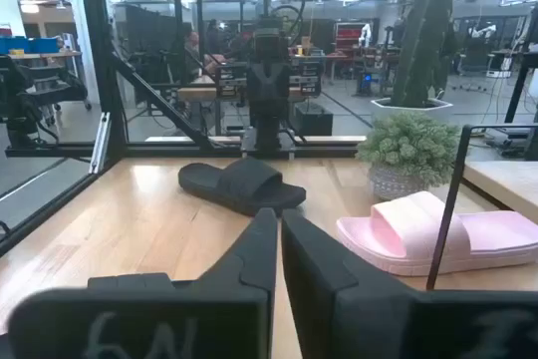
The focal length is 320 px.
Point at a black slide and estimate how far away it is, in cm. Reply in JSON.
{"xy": [245, 187], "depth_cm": 49.7}
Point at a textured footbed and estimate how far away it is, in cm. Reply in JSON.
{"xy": [277, 195], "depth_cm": 50.0}
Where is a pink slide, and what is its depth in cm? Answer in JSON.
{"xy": [493, 239], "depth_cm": 38.3}
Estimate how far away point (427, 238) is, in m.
0.357
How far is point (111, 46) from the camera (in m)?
0.694
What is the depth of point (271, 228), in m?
0.090
